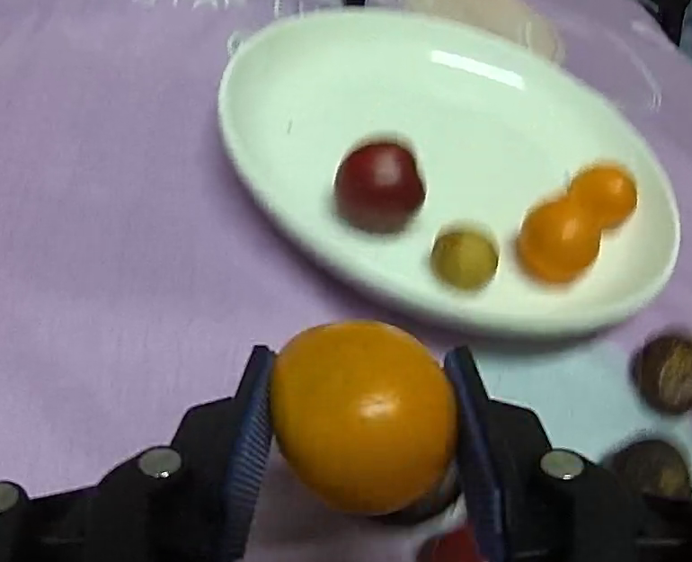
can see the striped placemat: False.
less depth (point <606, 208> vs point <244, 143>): Point <244, 143>.
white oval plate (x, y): <449, 89>
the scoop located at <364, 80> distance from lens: Not in this picture.
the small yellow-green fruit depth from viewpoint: 21 cm.
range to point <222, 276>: 21 cm.
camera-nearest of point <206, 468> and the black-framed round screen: Not in frame.
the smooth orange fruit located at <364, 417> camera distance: 9 cm.
